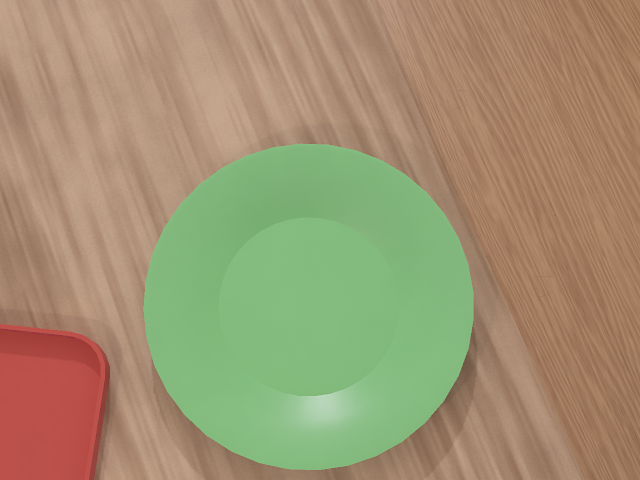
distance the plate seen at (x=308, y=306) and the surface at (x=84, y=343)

~4.5 in

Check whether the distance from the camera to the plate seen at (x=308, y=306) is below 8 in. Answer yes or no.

no

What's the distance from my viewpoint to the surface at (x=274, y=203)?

~19.3 in

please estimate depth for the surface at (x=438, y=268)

~18.8 in

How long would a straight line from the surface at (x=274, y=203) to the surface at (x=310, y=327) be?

~2.6 in

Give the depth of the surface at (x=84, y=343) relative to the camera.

~18.8 in

